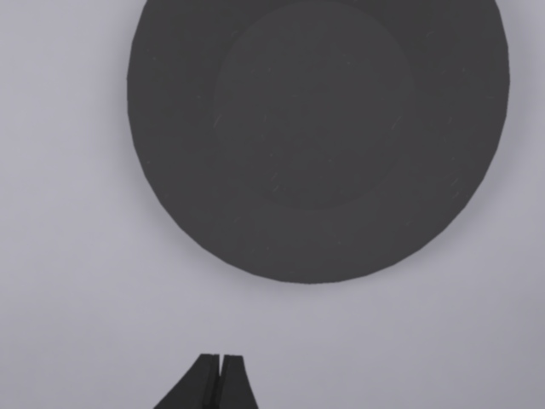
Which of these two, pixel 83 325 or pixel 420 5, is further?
pixel 83 325

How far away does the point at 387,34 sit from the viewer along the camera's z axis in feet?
0.626

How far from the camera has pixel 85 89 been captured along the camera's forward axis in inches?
7.98

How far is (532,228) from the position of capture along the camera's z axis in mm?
227

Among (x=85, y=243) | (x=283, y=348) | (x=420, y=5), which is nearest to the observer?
(x=420, y=5)

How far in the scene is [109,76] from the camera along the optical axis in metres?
0.201

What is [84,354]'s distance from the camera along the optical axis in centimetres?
25.5

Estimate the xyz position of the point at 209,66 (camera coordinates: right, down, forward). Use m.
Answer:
(-0.035, -0.078, 0.193)

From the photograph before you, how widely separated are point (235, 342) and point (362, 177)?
0.492 ft

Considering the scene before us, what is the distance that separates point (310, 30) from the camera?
190 mm

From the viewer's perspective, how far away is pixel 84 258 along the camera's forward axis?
233 millimetres

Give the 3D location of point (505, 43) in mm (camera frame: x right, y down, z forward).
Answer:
(122, -84, 179)

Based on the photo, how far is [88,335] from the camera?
0.250m

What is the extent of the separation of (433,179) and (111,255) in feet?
0.701

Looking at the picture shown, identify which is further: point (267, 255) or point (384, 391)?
point (384, 391)

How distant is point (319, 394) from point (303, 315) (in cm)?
7.1

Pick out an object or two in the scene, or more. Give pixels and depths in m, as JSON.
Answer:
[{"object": "plate", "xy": [317, 125], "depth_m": 0.204}]

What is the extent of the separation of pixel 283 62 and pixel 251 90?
24 millimetres
